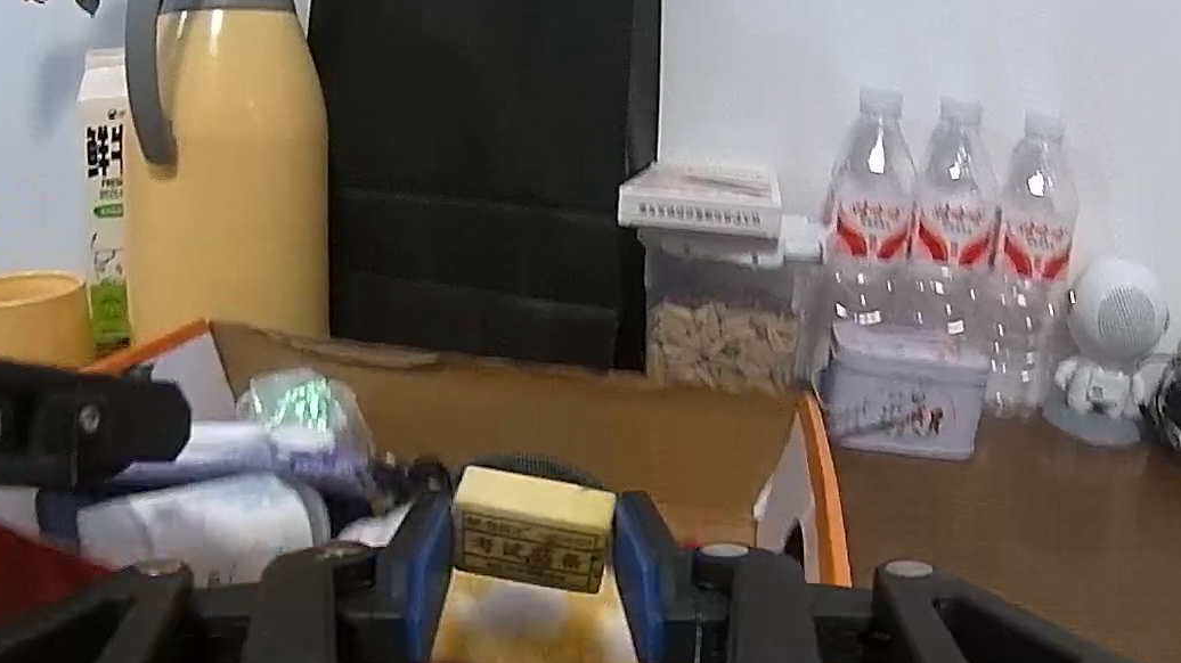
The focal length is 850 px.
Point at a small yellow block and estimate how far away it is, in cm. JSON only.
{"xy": [528, 523], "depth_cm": 14.3}
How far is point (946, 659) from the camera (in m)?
0.07
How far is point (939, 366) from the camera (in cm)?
48.2
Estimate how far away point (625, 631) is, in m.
0.22
